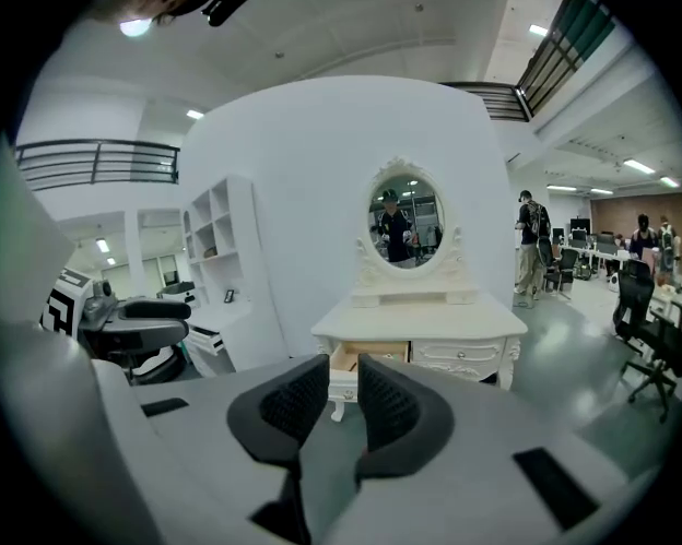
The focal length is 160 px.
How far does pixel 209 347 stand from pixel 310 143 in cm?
163.9

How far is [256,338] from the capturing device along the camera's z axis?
1321 millimetres

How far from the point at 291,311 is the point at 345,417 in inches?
38.49

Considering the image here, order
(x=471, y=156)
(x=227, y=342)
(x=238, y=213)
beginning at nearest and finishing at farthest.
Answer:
(x=471, y=156) < (x=227, y=342) < (x=238, y=213)

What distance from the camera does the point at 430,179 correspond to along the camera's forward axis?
791 millimetres

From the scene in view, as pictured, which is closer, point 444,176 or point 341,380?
point 341,380

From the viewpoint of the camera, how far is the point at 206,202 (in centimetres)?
138.9

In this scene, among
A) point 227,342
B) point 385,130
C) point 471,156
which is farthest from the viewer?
point 227,342

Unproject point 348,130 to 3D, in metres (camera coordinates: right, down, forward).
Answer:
(0.044, -0.942, 0.897)

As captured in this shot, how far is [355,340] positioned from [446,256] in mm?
686

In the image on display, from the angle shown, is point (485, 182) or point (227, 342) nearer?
point (485, 182)

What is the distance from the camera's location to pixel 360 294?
99.9 centimetres

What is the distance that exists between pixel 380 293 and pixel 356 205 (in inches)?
22.30

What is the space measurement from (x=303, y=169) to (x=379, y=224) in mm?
700

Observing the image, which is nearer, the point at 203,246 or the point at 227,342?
the point at 227,342

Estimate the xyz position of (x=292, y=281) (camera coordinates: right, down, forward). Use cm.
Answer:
(-41.0, 7.4, 136.7)

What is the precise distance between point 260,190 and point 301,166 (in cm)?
46.1

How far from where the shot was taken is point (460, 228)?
2.632ft

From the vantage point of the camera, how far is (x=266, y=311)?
144.9 centimetres

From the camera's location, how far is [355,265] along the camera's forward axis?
1111mm

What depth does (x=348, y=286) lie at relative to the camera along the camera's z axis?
1170 mm

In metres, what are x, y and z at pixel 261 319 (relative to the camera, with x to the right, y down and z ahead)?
(-0.719, 0.427, 1.398)

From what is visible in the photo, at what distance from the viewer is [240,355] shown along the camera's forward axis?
114.5 cm
